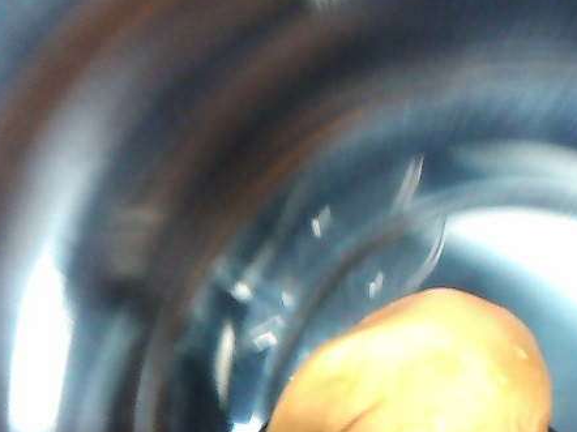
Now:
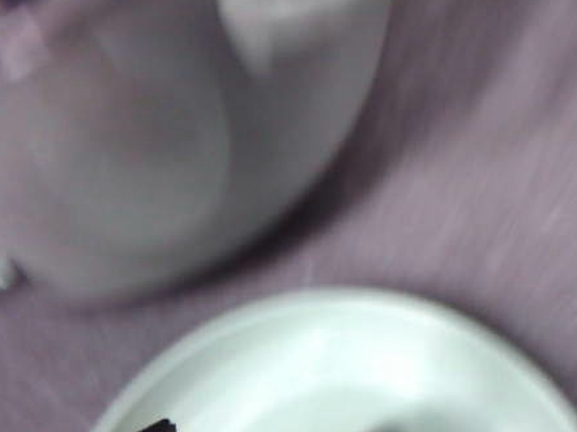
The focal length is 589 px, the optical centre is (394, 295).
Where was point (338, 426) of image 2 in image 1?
out of view
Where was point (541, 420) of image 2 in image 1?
out of view
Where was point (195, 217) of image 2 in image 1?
out of view
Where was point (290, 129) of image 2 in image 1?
out of view
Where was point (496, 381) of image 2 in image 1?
out of view
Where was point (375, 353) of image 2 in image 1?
out of view
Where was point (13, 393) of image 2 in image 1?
out of view
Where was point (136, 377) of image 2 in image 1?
out of view
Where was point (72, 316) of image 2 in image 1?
out of view
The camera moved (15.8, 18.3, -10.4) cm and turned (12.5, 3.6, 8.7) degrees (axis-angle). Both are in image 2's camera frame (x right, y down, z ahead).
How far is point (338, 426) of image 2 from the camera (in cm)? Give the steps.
In image 1: out of view, so can't triangulate
Estimated depth ≈ 23.6 cm
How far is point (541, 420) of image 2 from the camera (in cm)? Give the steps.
In image 1: out of view, so can't triangulate
Estimated depth ≈ 21.5 cm
